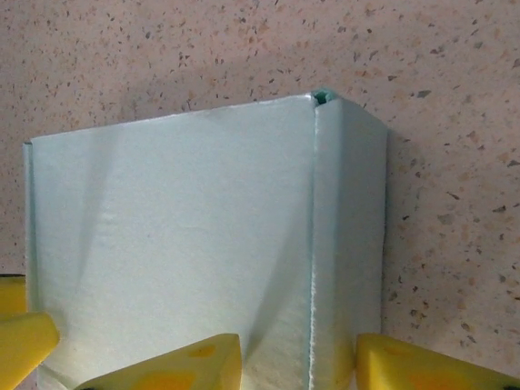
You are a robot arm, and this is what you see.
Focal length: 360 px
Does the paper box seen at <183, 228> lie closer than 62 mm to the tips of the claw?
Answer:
Yes.
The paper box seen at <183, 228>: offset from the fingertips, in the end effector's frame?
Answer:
Left 34 mm, up 22 mm, forward 27 mm.
